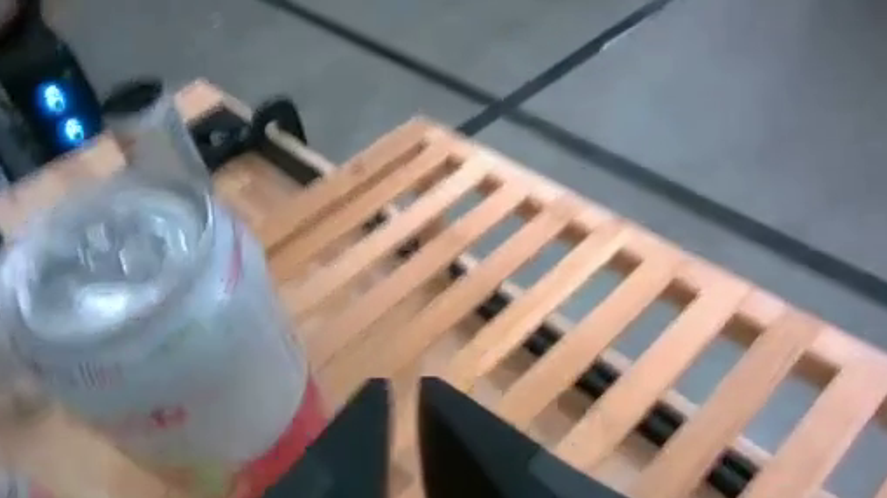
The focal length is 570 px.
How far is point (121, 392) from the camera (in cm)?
12.6
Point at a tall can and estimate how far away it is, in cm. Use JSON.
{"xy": [143, 312], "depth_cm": 12.0}
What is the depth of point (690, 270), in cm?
24.4
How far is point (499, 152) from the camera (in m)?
1.817
